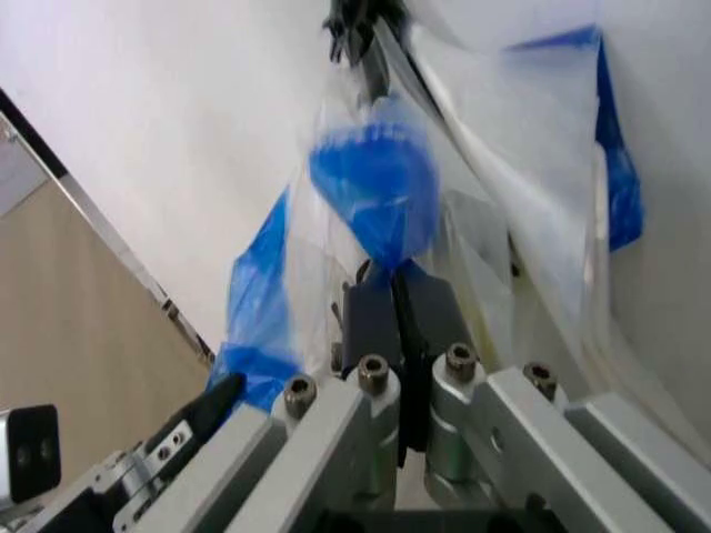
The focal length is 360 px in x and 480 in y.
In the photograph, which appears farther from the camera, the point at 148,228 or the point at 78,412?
the point at 78,412

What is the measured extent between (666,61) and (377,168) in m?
0.22

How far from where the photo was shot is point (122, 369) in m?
1.81

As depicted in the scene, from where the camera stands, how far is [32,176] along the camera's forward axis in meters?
1.74

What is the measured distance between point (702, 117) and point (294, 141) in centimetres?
34.3

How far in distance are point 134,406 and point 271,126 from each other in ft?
6.03

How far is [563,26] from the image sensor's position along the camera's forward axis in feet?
0.77

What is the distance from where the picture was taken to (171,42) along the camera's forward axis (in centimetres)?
43.9

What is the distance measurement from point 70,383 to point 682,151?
2.16m

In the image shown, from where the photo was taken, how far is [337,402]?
75mm

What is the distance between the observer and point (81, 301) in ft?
5.80

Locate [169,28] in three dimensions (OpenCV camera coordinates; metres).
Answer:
(-0.219, -0.217, 0.430)

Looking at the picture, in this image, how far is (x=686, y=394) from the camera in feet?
1.01

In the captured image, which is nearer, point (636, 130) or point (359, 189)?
point (359, 189)

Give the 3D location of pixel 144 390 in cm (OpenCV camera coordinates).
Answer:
(-106.7, 47.0, 185.1)

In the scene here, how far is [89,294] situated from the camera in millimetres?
1788
